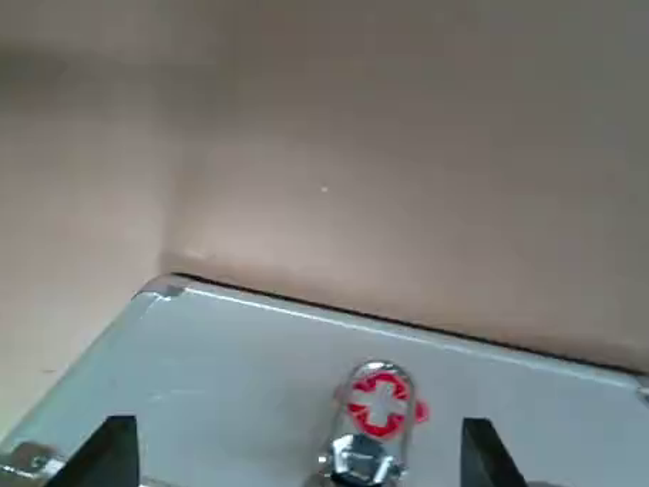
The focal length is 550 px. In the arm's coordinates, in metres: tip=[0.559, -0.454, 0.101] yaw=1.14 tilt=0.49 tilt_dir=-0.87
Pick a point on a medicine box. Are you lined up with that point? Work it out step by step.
Medicine box: at (232, 369)
Spot straight below the gripper: (369, 241)
Error right in the image ≈ -0.044 m
Error up in the image ≈ -0.033 m
Image right, in the arm's axes = (cos(yaw), sin(yaw)) = (cos(1.14), sin(1.14)) = (0.418, 0.909)
Image up, in the arm's axes = (-sin(yaw), cos(yaw)) = (-0.909, 0.418)
Move = error right × image right + error up × image up = -0.044 × (0.418, 0.909) + (-0.033) × (-0.909, 0.418) = (0.012, -0.054) m
Goal = tip + move = (0.559, -0.454) + (0.012, -0.054) = (0.571, -0.508) m
Distance to move = √(0.012² + (-0.054)²) = 0.055 m
Lined up (within 0.02 m)? 0.055 ≥ 0.02, so no
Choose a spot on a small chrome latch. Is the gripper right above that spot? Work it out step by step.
Small chrome latch: at (359, 469)
Spot straight below the gripper: (369, 241)
Error right in the image ≈ 0.014 m
Error up in the image ≈ -0.026 m
Image right, in the arm's axes = (cos(yaw), sin(yaw)) = (cos(1.14), sin(1.14)) = (0.418, 0.909)
Image up, in the arm's axes = (-sin(yaw), cos(yaw)) = (-0.909, 0.418)
Move = error right × image right + error up × image up = 0.014 × (0.418, 0.909) + (-0.026) × (-0.909, 0.418) = (0.029, 0.002) m
Goal = tip + move = (0.559, -0.454) + (0.029, 0.002) = (0.588, -0.452) m
Distance to move = √(0.029² + 0.002²) = 0.029 m
Lined up (within 0.02 m)? 0.029 ≥ 0.02, so no
